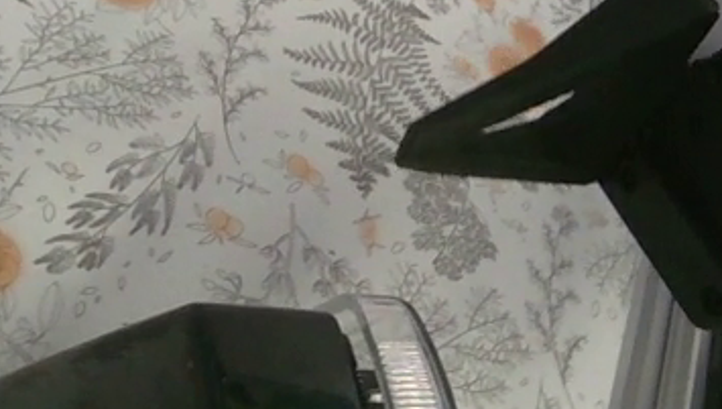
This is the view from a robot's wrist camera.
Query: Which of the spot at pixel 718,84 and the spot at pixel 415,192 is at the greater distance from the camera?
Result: the spot at pixel 415,192
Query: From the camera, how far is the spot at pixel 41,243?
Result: ~32.9 centimetres
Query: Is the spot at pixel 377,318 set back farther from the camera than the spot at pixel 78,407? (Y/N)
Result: Y
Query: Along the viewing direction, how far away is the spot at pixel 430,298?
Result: ~42.5 centimetres
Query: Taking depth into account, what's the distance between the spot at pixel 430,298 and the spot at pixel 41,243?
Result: ~18.4 centimetres
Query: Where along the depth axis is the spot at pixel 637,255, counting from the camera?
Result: ~52.6 centimetres
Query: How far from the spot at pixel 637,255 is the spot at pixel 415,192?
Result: ~14.9 centimetres
